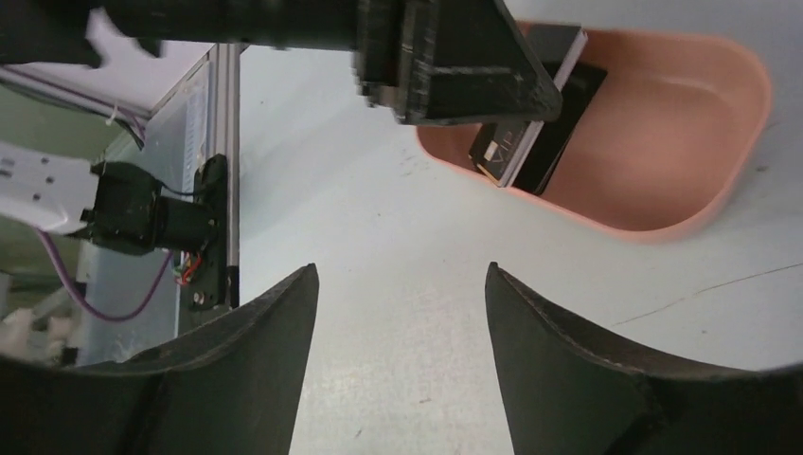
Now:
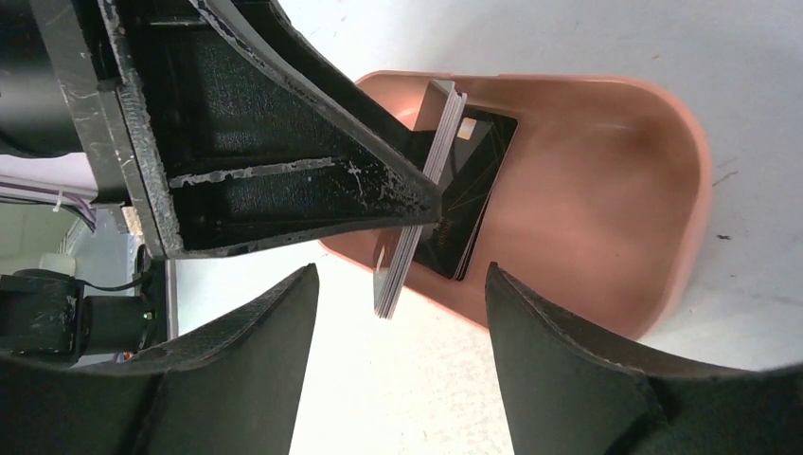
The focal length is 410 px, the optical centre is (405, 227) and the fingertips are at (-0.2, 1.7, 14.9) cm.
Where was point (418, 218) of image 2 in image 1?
[546, 115]
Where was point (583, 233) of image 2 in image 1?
[647, 162]
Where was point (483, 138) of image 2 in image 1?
[570, 87]
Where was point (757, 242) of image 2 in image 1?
[787, 174]
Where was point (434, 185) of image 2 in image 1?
[560, 96]
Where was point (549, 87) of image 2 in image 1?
[645, 44]
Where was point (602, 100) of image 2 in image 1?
[688, 56]
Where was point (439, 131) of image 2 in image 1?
[564, 62]
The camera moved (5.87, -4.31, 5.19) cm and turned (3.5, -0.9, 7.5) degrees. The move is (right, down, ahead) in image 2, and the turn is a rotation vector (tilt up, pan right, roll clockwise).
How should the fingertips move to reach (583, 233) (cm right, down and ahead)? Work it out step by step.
Same point in image 1: (647, 162)
Lens distortion: small
Corrected for the turn = (647, 162) rotated by (-3.5, 0.9, -7.5) degrees = (644, 156)
Shift in y = 156 - 233 = -77 px
Pixels from centre = 156 - 227 = -71 px
Depth = (focal length · move down - pixels from centre · move ahead) / shift = (410 · (-4.31) - (-71) · 5.19) / (-77) = (-1767.1 - (-368.49)) / (-77) = -1398.61 / (-77) = 18.2 cm
Right of the camera = (x - centre x) · depth / focal length = (583 - 405) · 18.2 / 410 = 7.9 cm
Down from the camera = (y - centre y) · depth / focal length = (233 - 227) · 18.2 / 410 = 0.3 cm
From the fingertips = (right, down, depth) - fingertips = (7.9, 0.3, 18.2) - (-0.2, 1.7, 14.9) = (8.1, -1.4, 3.3) cm
Between the fingers? no
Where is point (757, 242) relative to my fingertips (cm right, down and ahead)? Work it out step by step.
Same point in image 1: (787, 174)
Lens distortion: small
Corrected for the turn = (787, 174) rotated by (-3.5, 0.9, -7.5) degrees = (787, 149)
Shift in y = 149 - 242 = -93 px
Pixels from centre = 149 - 227 = -78 px
Depth = (focal length · move down - pixels from centre · move ahead) / shift = (410 · (-4.31) - (-78) · 5.19) / (-93) = (-1767.1 - (-404.82)) / (-93) = -1362.28 / (-93) = 14.6 cm
Right of the camera ≈ 12.7 cm
Down from the camera ≈ 0.5 cm
From the fingertips = (right, down, depth) - fingertips = (12.7, 0.5, 14.6) - (-0.2, 1.7, 14.9) = (12.9, -1.2, -0.3) cm
Between the fingers? no
